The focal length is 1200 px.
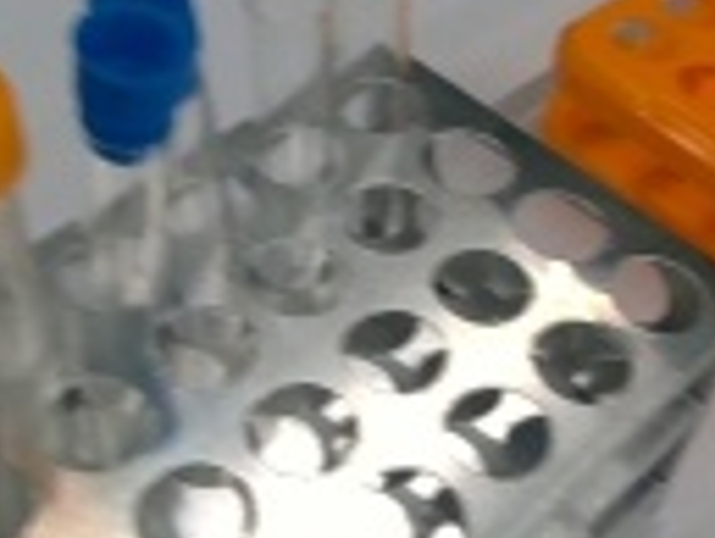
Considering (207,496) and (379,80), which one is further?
(379,80)

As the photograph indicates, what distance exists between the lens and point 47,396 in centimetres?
19.8

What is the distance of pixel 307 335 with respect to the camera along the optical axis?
0.210 meters

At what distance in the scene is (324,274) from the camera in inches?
8.69

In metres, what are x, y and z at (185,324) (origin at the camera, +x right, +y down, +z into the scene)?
(-0.030, 0.010, 0.210)

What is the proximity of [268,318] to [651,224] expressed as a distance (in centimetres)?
7.9

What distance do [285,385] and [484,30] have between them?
0.220m

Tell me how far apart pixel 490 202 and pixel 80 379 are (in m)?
0.086

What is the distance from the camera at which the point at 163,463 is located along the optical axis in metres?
0.190

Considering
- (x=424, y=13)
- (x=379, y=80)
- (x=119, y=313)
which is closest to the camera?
(x=119, y=313)

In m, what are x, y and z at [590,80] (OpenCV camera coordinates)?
(0.060, -0.048, 0.311)

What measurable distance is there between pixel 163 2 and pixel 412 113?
74 millimetres

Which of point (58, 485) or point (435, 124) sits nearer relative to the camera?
point (58, 485)

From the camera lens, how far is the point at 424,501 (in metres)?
0.191

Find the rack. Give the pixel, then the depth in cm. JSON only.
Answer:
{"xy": [368, 463], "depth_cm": 19.3}

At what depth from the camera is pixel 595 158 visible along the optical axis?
32.8 centimetres

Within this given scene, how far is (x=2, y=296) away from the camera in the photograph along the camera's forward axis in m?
0.178

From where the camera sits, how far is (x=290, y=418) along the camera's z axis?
7.87 inches
